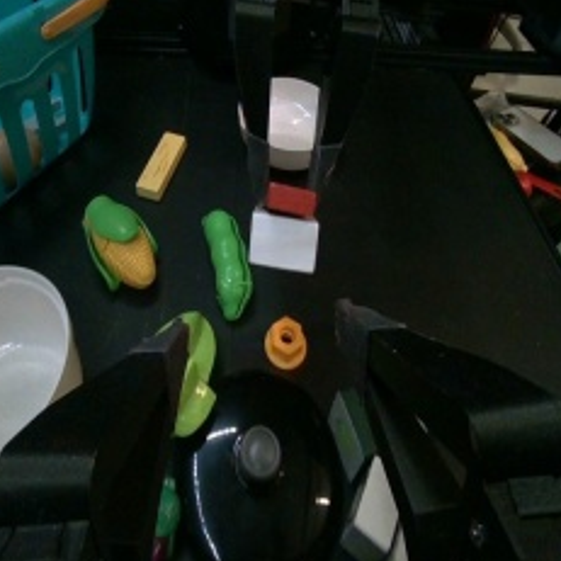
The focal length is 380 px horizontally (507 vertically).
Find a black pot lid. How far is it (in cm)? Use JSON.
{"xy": [248, 452], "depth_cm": 23.8}
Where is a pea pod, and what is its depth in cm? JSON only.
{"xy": [227, 265], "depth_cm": 31.9}
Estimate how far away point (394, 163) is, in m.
0.445
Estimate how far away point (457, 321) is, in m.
0.336
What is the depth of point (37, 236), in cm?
35.9
